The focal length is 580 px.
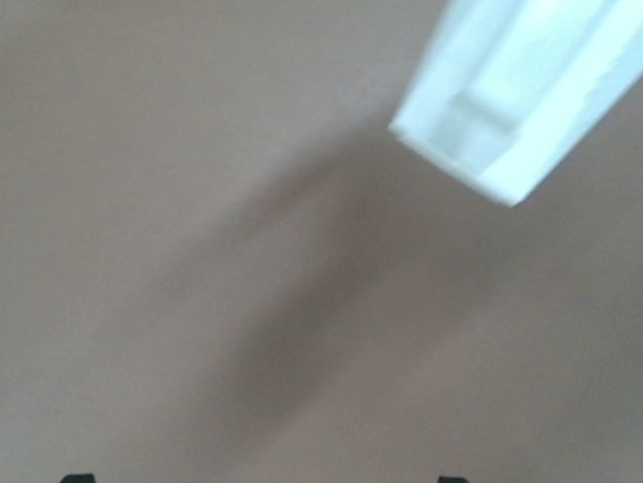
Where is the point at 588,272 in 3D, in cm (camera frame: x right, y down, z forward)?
(30.7, 3.6, 67.0)

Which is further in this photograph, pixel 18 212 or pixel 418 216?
pixel 418 216

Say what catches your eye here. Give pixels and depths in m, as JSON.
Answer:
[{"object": "cup", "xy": [566, 40], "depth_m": 0.310}]

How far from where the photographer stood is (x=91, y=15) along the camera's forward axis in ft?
1.996

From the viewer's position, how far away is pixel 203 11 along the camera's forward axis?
0.632 m

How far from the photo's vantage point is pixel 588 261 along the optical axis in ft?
2.205

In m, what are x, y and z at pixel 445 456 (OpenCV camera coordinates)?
(0.133, 0.230, 0.602)

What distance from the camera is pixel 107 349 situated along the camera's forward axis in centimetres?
55.6

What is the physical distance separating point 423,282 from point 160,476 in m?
0.338

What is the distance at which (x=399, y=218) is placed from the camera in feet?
2.087

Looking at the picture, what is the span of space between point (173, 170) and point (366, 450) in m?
0.353

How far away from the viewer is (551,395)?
636mm

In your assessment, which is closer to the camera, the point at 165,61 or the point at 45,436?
the point at 45,436

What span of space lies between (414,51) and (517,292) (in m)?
0.294

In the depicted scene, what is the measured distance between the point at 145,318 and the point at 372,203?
268 mm

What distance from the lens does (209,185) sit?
0.602 meters

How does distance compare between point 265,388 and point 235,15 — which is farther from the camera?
point 235,15

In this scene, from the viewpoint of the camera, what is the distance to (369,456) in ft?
1.924
